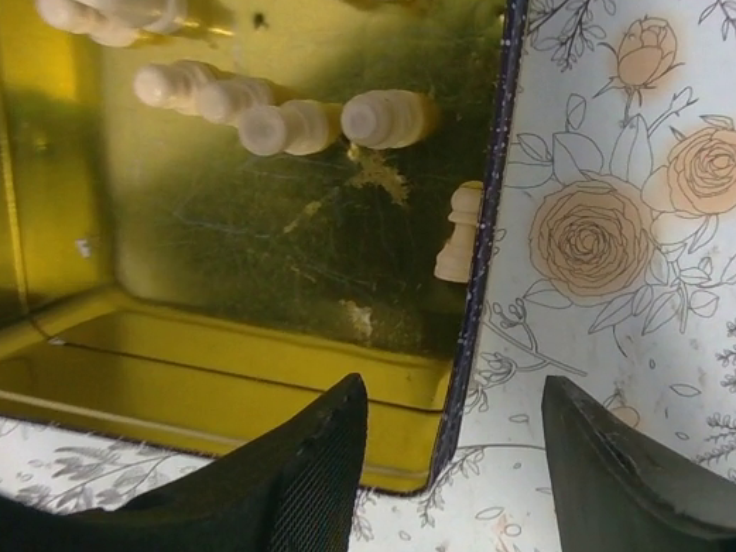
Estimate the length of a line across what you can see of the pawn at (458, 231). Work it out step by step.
Physical size ≈ 3.1 cm
Edge pixels: (450, 282), (467, 183)
Apparent size = √((467 - 450)² + (282 - 183)²) = 100 px
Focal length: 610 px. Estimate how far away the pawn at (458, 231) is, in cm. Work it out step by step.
Distance from the camera = focal length · physical size / apparent size = 610 · 3.1 / 100 = 18.9 cm
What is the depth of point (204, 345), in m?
0.222
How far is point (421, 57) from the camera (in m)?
0.184
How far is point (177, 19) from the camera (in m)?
0.181
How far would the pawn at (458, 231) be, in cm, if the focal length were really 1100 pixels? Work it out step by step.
Distance from the camera = focal length · physical size / apparent size = 1100 · 3.1 / 100 = 34.1 cm
